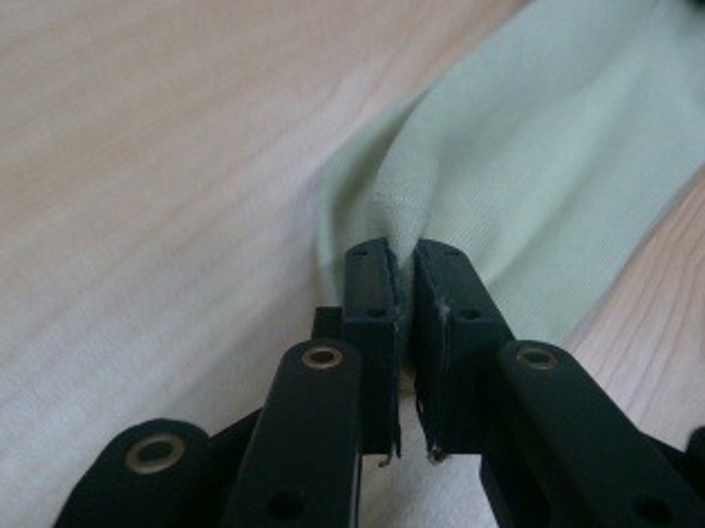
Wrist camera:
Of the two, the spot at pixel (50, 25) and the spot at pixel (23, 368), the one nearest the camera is the spot at pixel (23, 368).
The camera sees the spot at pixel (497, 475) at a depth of 2.8 inches.
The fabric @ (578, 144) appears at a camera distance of 5.3 inches.
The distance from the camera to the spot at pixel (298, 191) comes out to 5.3 inches.
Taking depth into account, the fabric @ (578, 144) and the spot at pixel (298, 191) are 3.1 inches apart.
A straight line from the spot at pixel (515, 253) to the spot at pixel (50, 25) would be 6.1 inches long.
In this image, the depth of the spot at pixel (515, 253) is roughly 4.6 inches.
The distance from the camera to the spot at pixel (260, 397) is 4.4 inches.
